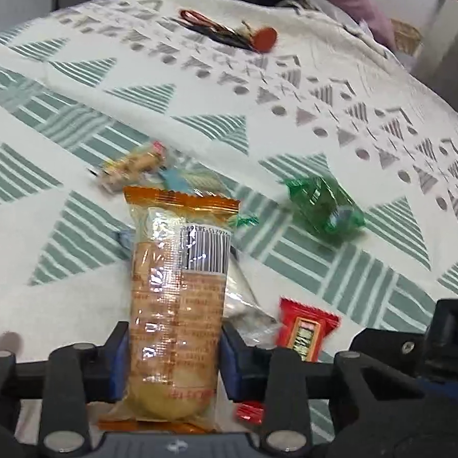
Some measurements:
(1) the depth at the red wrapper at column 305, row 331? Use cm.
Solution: About 17 cm.
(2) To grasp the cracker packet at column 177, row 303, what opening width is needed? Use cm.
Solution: Close to 3 cm.
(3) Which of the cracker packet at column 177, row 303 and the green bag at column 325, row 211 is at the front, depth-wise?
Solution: The cracker packet, by the look of it.
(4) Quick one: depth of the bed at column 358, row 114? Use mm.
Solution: It's roughly 371 mm from the lens.
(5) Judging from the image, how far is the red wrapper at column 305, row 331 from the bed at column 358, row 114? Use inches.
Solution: They're about 12 in apart.
